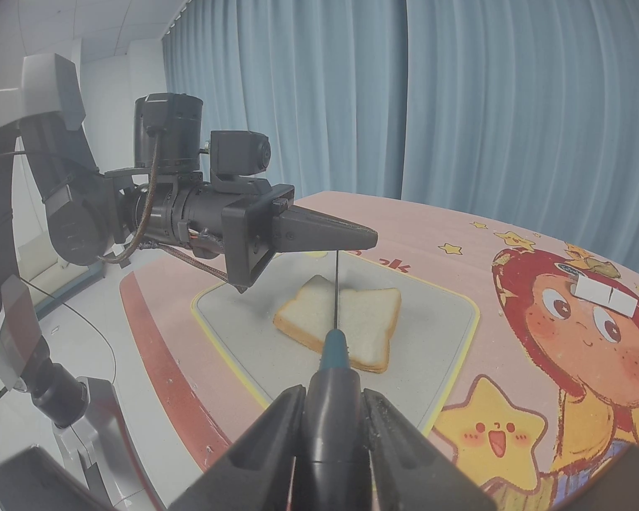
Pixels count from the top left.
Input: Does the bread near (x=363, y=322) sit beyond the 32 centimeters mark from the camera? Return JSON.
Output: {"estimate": false}
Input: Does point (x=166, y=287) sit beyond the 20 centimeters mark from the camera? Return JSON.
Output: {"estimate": true}
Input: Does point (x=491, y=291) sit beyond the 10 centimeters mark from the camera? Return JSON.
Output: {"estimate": true}
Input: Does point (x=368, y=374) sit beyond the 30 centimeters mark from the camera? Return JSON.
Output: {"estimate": false}
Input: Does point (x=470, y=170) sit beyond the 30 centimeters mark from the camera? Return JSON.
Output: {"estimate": true}
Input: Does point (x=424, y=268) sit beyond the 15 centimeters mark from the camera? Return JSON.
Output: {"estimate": true}
